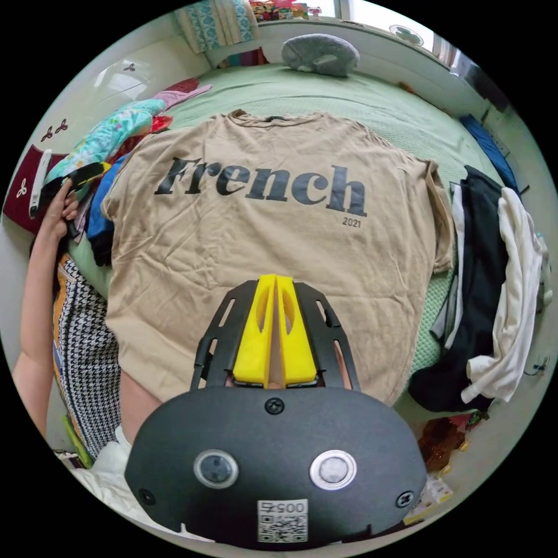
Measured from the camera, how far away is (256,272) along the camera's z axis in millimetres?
210

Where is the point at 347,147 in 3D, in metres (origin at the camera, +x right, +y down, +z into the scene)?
(0.127, -0.257, 0.229)

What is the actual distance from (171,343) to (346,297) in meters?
0.278

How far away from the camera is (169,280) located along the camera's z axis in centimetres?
23.1

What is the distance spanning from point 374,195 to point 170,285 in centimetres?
35.5

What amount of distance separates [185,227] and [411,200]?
1.227 ft

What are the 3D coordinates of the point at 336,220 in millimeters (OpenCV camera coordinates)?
(79, -88, 210)

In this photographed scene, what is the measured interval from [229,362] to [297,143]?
35.0 cm

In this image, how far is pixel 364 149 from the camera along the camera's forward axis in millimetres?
225

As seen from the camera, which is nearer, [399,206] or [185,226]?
[399,206]

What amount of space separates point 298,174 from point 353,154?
120mm

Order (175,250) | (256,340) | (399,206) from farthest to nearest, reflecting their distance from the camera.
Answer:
(175,250)
(399,206)
(256,340)

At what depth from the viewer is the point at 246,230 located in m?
0.223

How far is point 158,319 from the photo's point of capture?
23.0 cm

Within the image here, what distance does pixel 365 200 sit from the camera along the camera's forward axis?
207mm

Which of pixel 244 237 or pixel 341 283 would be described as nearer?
pixel 341 283

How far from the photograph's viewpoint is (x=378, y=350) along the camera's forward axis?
170mm

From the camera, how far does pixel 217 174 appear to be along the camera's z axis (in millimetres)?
232

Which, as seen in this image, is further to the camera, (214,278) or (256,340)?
(214,278)

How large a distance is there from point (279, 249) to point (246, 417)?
19.4 centimetres

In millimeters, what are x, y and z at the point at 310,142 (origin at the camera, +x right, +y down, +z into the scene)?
(56, -266, 238)

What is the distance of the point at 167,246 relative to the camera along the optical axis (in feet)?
0.776

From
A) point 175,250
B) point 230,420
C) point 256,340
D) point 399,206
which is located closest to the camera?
point 230,420
